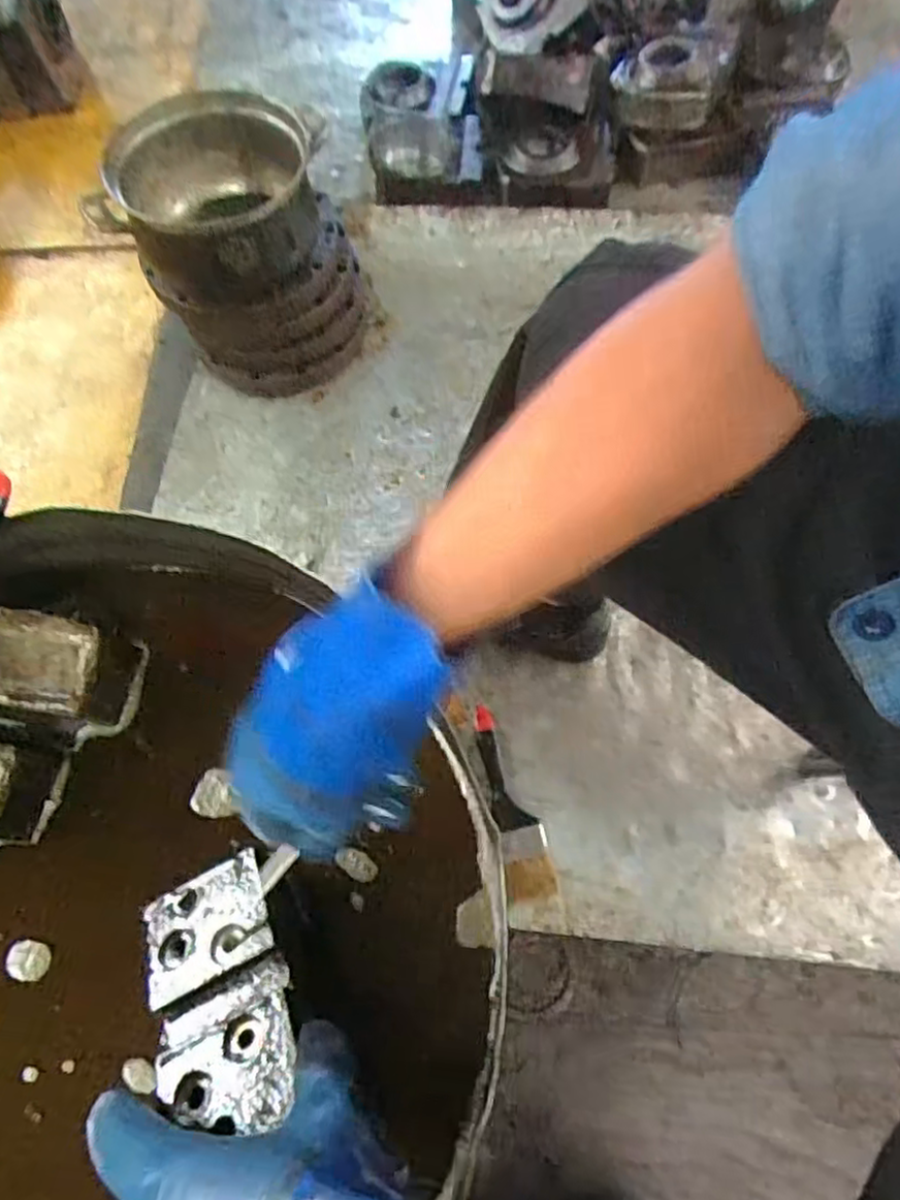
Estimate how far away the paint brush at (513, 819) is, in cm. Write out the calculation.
Edge pixels: (484, 705), (526, 904)
True size parallel to the image plane ~ 22.0 cm
Apparent size = sqrt((526 - 484)**2 + (904 - 705)**2) = 203 px
Focal length ~ 710 px
Depth = focal length * true size / apparent size = 710 * 22.0 / 203 = 76.9 cm
